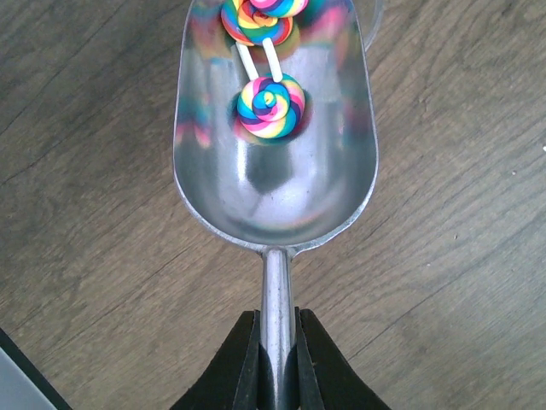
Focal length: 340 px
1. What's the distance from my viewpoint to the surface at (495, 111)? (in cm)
21.2 centimetres
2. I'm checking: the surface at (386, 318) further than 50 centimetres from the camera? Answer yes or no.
No
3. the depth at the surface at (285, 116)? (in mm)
141 millimetres
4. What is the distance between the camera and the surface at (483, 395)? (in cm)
22.9 centimetres
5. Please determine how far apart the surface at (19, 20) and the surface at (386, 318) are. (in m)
0.329 metres
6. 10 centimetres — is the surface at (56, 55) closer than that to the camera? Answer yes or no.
No
